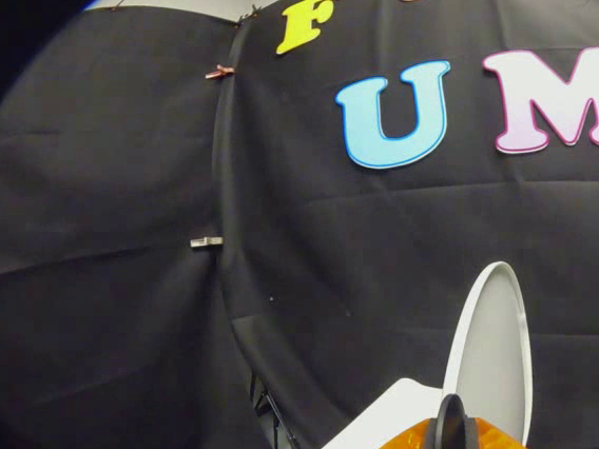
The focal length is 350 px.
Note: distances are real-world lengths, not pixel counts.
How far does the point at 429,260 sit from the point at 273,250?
51.4 centimetres

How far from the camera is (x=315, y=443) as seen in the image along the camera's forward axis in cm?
108.8

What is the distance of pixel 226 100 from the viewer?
1.28m

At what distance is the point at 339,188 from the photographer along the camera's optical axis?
92.7 cm

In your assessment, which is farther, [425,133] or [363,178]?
[363,178]

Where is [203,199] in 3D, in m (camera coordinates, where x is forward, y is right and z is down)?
(1.228, -0.358, -0.111)

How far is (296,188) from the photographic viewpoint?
1025 mm

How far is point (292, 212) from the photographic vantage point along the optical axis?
1.03 meters

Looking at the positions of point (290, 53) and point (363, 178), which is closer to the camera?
point (363, 178)

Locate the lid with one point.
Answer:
(491, 348)

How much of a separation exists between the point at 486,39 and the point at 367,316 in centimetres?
90.6

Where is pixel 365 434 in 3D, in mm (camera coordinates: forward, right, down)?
(389, 63, 326)

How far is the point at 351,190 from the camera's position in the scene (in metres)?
0.90

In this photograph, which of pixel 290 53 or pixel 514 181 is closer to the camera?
pixel 514 181

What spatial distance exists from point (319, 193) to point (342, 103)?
0.30 metres

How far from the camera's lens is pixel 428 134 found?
761mm

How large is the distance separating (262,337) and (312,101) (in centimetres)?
88.6

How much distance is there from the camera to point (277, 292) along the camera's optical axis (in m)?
1.11
